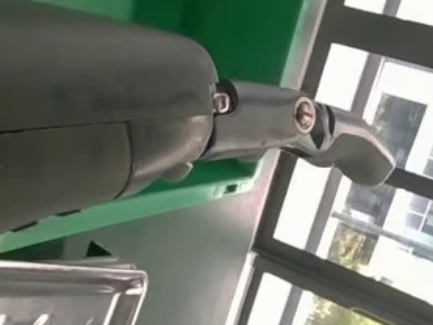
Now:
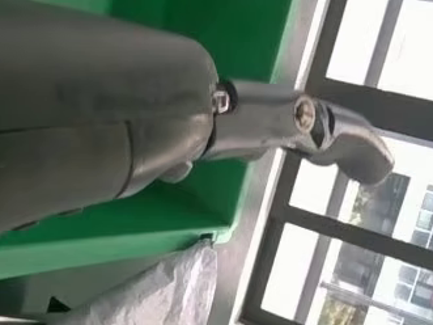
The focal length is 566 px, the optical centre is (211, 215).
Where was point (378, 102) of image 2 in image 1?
[396, 32]
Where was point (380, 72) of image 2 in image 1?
out of view
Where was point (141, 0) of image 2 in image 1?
out of view
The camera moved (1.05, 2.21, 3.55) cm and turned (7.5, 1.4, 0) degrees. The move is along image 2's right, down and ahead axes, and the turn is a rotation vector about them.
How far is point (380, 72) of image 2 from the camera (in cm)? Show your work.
Same point in image 1: out of view, so can't triangulate
Estimated depth ~ 224.4 cm
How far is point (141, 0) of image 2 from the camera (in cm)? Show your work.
Same point in image 1: out of view, so can't triangulate
Estimated depth ~ 45.2 cm
